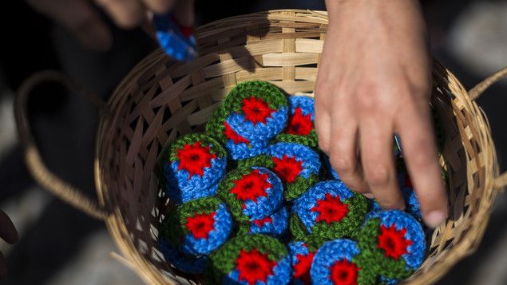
Along its longest axis, how long is the crocheted flower brooch at x=290, y=166? A rough figure will do. Use a full sentence.
=> Judging from the image, the crocheted flower brooch at x=290, y=166 is about 5 centimetres long.
Please compute the straight-line distance between the crocheted flower brooch at x=290, y=166 and the blue crocheted disc at x=253, y=265. A rough figure will do. Use a full sentence.
=> The vector from the crocheted flower brooch at x=290, y=166 to the blue crocheted disc at x=253, y=265 has a length of 8 centimetres.
